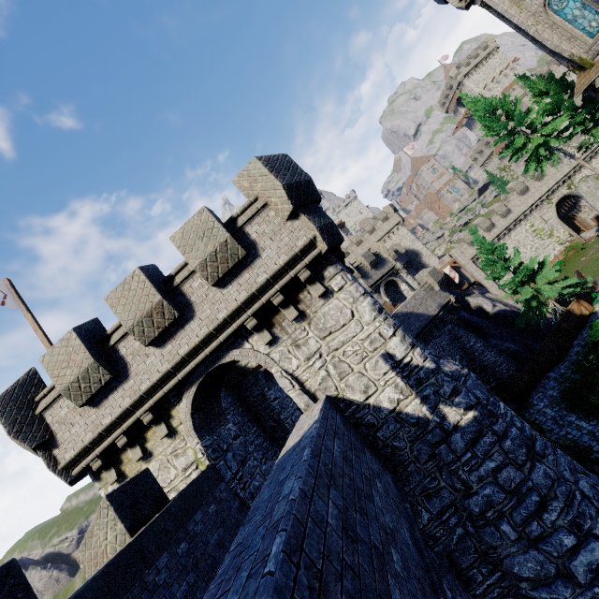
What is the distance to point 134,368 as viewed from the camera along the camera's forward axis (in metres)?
8.54

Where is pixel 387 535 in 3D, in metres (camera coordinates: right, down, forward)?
(1.21, 3.28, 4.15)

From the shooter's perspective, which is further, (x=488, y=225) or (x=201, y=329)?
(x=488, y=225)

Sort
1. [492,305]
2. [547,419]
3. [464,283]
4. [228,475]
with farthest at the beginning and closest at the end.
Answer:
[464,283] → [492,305] → [547,419] → [228,475]

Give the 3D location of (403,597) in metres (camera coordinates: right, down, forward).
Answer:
(1.13, 3.23, 3.25)

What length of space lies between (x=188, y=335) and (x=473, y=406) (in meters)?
7.71

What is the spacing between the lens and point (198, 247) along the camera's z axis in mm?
8125

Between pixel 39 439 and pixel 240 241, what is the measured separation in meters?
7.96

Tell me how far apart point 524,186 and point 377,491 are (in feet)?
170

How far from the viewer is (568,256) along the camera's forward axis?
4056 centimetres

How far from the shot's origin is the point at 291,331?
8.48 m

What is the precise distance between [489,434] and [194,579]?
23.1ft

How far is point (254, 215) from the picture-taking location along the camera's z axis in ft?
27.9

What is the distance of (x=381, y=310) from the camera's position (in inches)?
326

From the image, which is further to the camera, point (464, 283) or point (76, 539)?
point (76, 539)

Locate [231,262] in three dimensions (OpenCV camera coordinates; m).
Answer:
(-1.85, -1.01, 8.17)

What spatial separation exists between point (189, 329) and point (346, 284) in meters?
4.61

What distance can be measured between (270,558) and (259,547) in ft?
1.32

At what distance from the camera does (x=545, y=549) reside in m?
6.53

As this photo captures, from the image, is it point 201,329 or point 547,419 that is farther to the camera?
point 547,419

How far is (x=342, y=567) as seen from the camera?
2.72 m

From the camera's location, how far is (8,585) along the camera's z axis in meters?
4.10

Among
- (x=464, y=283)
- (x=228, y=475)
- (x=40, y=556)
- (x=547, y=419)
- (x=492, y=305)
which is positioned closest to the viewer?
(x=228, y=475)
